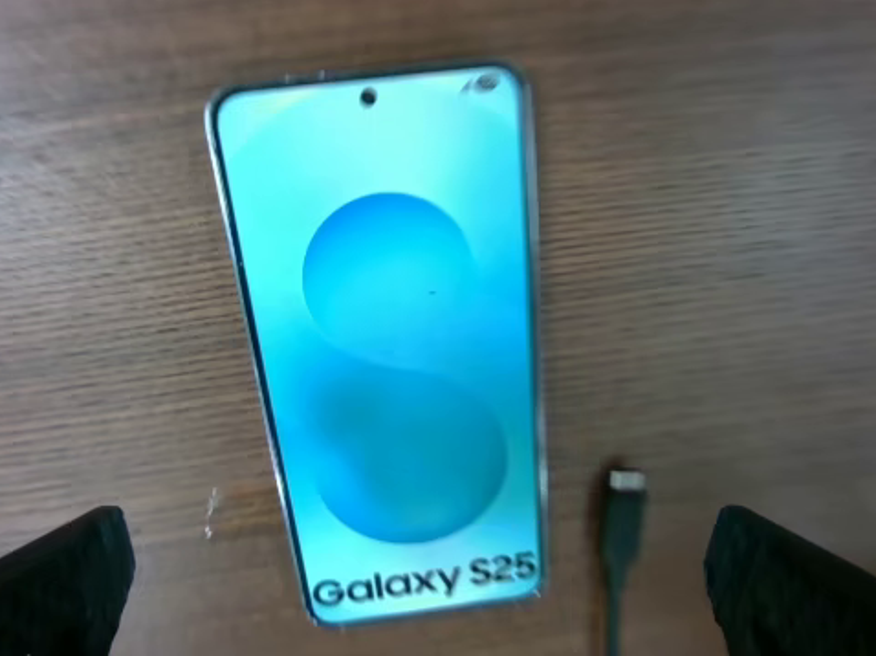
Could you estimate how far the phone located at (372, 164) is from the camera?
Approximately 133 mm.
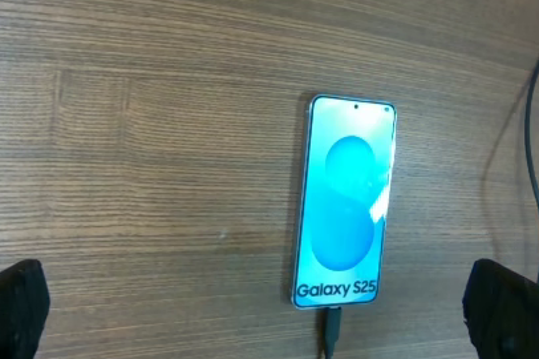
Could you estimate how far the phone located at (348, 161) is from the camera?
Approximately 301 mm.
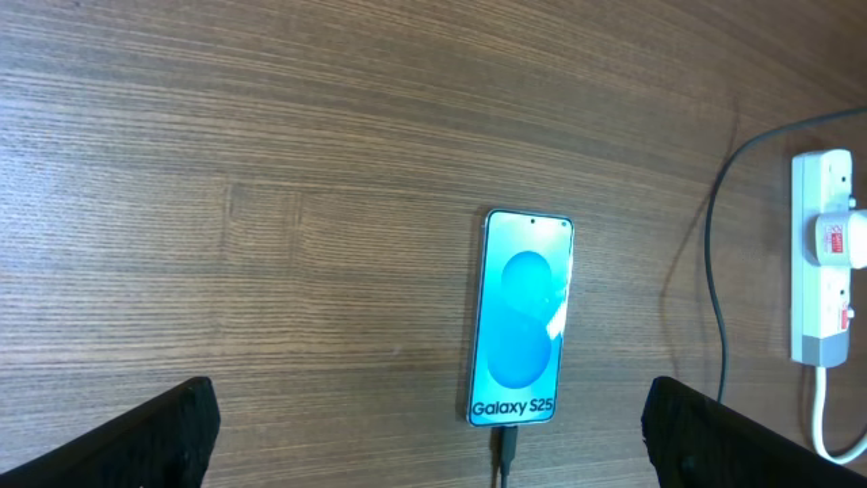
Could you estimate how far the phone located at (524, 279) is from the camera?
Approximately 301 mm.
